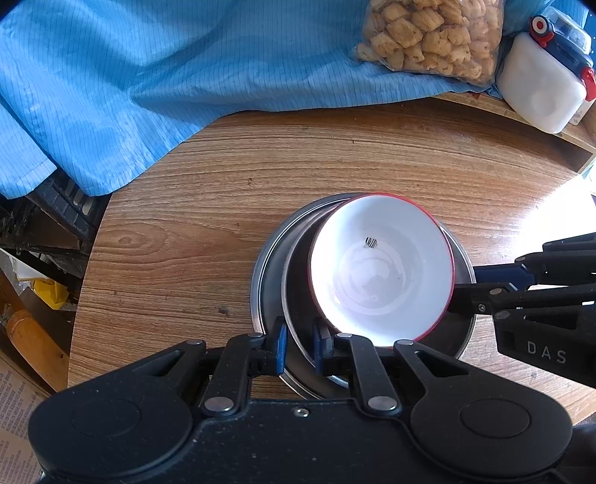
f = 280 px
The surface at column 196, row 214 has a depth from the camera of 10.1 inches.
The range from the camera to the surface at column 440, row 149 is 11.5 inches.
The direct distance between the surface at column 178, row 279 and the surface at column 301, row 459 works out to 8.5 inches.
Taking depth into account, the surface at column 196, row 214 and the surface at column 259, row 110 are 6.5 inches apart.
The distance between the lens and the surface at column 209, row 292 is 8.9 inches.
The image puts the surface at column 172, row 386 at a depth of 2.4 inches.
